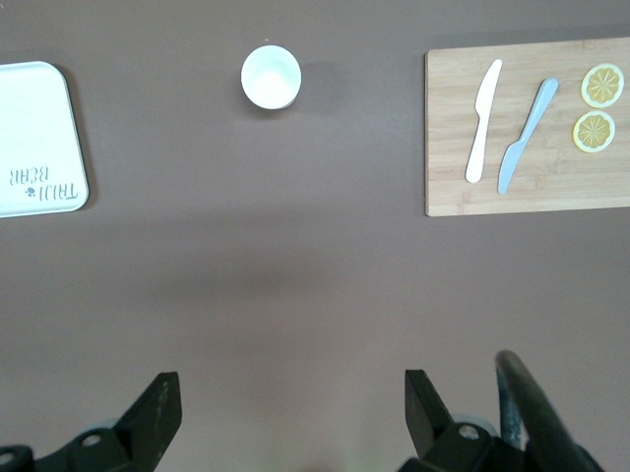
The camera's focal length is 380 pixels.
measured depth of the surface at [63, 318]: 25.1 inches
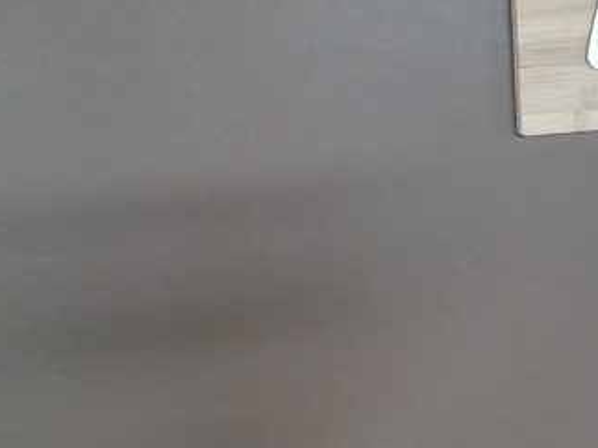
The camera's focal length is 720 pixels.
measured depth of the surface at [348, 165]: 23.9 inches
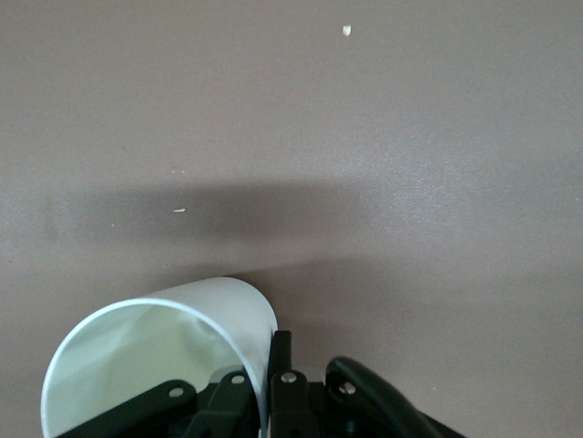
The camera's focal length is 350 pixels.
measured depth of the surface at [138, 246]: 7.6 inches
